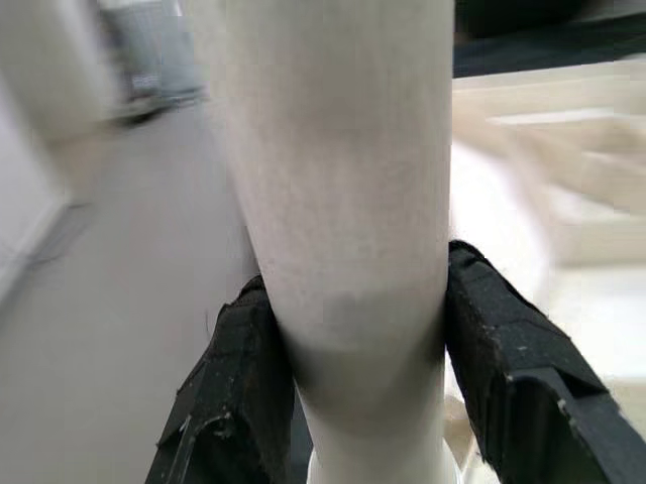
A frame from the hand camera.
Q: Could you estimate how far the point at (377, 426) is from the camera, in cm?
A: around 8.0 centimetres
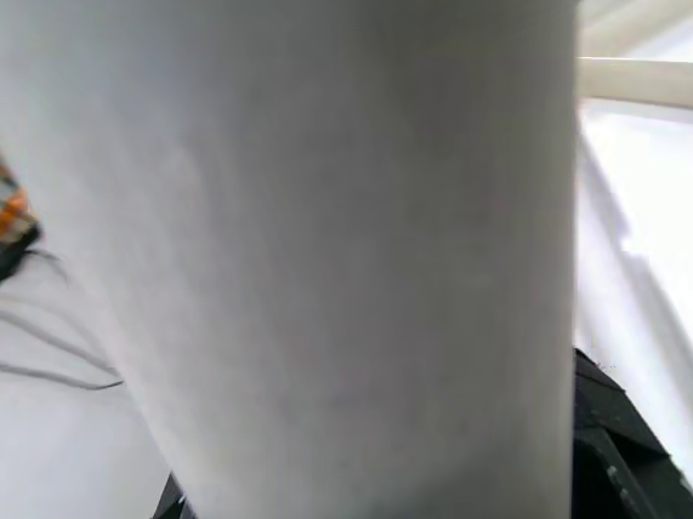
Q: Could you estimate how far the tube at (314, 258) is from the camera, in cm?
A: around 4.5 centimetres
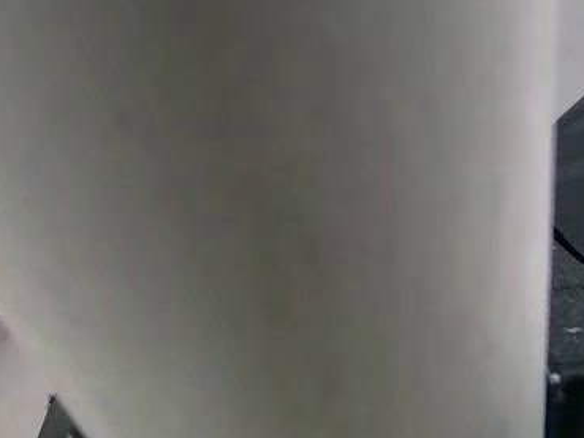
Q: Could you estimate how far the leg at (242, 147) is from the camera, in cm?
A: around 4.7 centimetres
